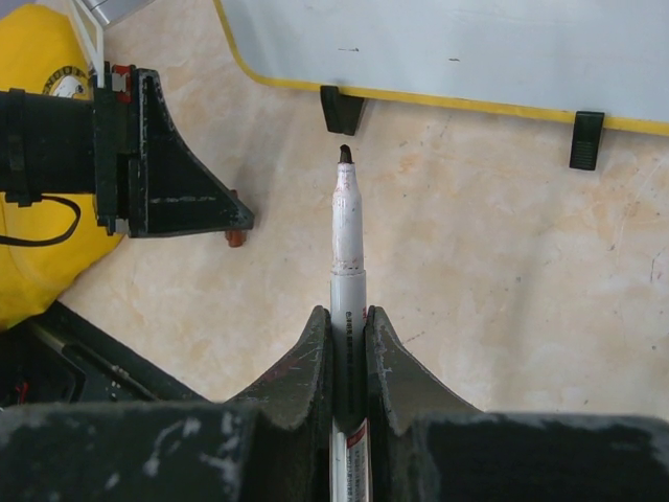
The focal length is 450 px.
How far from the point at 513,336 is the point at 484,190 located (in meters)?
0.088

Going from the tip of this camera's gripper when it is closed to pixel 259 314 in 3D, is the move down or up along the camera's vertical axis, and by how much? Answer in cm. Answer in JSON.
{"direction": "down", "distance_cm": 2.5}

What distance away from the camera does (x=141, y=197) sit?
28.0 cm

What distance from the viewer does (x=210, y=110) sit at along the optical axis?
405 mm

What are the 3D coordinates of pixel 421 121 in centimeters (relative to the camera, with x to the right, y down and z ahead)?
(5.9, -8.6, 29.9)

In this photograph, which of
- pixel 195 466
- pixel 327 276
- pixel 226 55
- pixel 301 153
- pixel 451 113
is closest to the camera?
pixel 195 466

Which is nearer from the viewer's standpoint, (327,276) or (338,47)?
(338,47)

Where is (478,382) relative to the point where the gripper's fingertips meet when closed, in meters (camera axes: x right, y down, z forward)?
(0.075, 0.053, 0.102)

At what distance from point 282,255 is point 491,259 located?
15.0cm

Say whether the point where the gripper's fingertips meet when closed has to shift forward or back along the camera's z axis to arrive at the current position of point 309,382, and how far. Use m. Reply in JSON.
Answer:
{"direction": "back", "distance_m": 0.062}

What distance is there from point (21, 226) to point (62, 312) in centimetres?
9.0

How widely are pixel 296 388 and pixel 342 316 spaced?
0.040 meters

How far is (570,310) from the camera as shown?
0.767 feet

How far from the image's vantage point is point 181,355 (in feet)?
1.204

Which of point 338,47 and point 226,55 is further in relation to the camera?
point 226,55

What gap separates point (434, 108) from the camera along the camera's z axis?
297mm

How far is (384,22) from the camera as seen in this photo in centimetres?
25.0

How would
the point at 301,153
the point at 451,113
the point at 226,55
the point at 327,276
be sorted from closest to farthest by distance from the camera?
the point at 451,113 < the point at 327,276 < the point at 301,153 < the point at 226,55

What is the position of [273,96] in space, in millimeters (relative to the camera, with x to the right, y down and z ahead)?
(-49, -125, 370)

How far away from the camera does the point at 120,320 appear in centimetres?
41.1

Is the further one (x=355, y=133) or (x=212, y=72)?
(x=212, y=72)

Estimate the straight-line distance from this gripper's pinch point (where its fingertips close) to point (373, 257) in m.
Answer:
0.151

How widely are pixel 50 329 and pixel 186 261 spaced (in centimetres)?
18.7

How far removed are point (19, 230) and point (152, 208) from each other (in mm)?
215

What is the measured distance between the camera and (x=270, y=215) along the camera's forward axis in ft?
1.143

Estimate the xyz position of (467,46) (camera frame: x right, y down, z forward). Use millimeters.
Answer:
(70, -107, 232)

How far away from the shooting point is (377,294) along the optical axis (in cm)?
29.2
